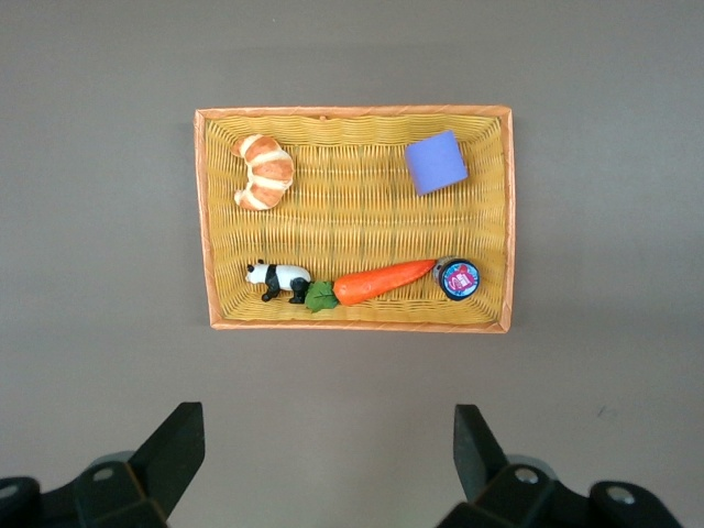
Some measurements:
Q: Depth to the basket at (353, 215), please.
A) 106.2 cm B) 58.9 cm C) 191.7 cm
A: B) 58.9 cm
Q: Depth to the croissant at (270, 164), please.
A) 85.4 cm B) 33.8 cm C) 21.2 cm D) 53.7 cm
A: D) 53.7 cm
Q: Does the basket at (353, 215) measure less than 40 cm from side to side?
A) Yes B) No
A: A) Yes
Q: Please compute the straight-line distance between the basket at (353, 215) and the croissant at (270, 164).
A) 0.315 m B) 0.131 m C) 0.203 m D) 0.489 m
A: B) 0.131 m
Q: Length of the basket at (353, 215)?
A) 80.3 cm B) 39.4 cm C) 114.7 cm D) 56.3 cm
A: B) 39.4 cm
